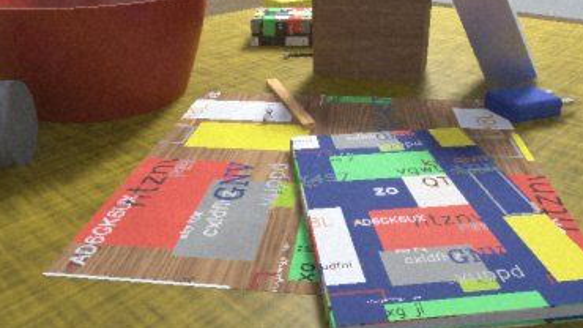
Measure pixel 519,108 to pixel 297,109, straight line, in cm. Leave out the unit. 17.3
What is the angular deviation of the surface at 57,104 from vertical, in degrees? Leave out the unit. 20
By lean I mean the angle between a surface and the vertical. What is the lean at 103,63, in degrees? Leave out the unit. 16
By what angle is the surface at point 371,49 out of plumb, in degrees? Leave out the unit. 0
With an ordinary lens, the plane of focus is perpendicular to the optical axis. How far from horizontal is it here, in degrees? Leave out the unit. 63
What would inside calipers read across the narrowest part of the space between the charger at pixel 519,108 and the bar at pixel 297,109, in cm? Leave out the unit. 14.7
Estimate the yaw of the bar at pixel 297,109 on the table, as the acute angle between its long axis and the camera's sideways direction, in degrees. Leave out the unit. 73
